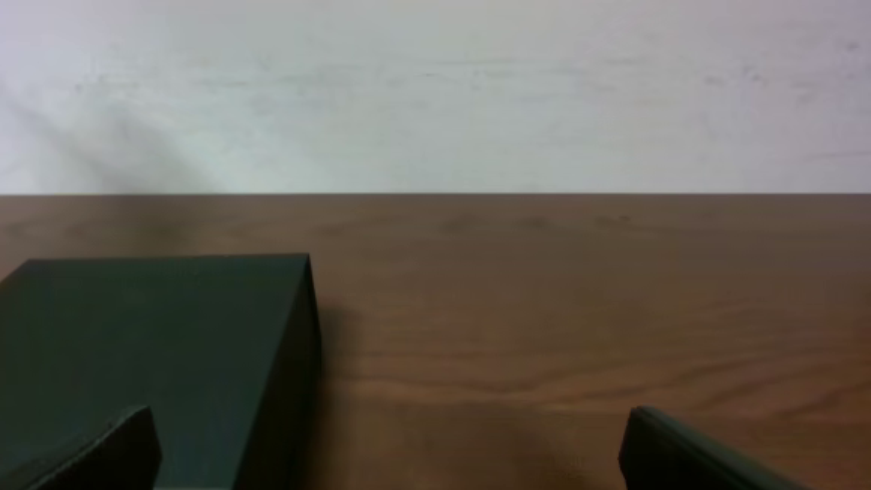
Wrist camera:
The box located at (135,346): nearer than 10 cm to the end effector's fingertips?

no

